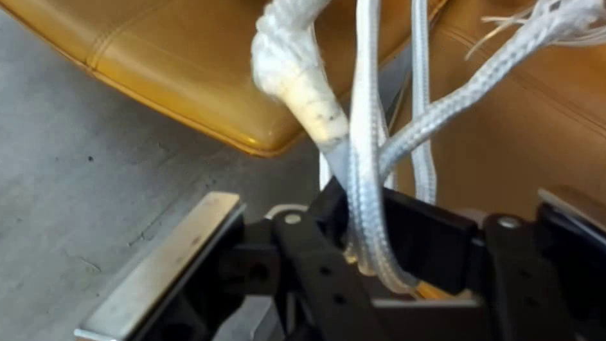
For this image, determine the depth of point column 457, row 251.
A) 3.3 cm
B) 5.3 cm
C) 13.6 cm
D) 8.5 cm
C
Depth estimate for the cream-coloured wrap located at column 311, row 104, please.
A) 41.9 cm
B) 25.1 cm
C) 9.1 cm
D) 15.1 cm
D
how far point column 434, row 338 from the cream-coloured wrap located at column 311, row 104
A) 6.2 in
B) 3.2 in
B
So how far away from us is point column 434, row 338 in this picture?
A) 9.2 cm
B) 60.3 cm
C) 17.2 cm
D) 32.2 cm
A
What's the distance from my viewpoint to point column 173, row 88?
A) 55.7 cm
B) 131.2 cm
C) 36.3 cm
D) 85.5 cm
C
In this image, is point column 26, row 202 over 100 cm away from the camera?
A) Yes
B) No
B
